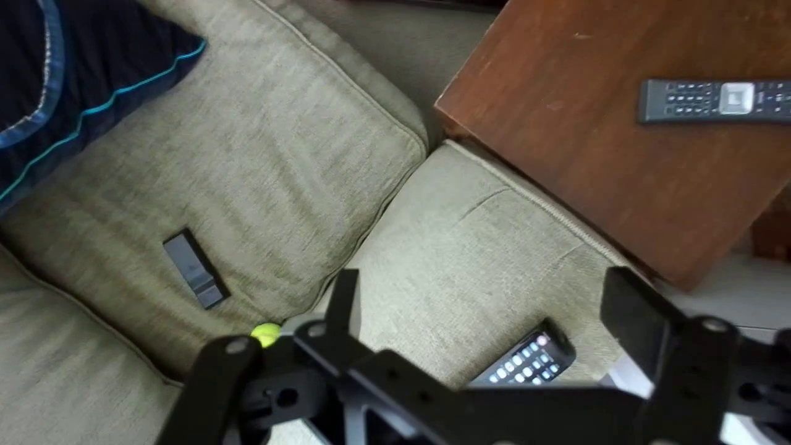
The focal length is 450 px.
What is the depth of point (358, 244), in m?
0.739
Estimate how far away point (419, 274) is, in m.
0.492
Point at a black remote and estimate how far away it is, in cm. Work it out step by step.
Pixel: (676, 101)
Endpoints: (714, 81), (714, 121)
Apparent span = 121 - 81 = 40 px
Physical span ~ 4.4 cm
Distance from the camera = focal length * physical span / apparent span = 450 * 4.4 / 40 = 49.5 cm
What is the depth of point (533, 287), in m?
0.443
